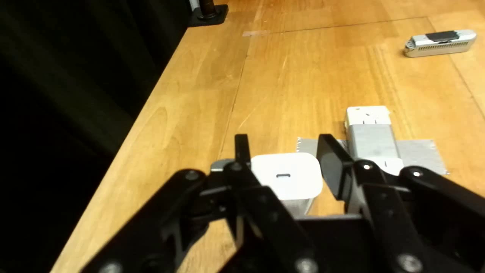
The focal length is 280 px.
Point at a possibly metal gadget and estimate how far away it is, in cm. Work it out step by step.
Position in the image: (439, 44)
Edges: (439, 31), (441, 54)
Apparent size = √((441 − 439)² + (54 − 31)²) = 23 px
True size ≈ 3.3 cm
Distance = focal length × true size ÷ apparent size = 280 × 3.3 ÷ 23 = 40.2 cm
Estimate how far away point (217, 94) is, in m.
0.449
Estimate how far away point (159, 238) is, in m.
0.084
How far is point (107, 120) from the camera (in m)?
0.396
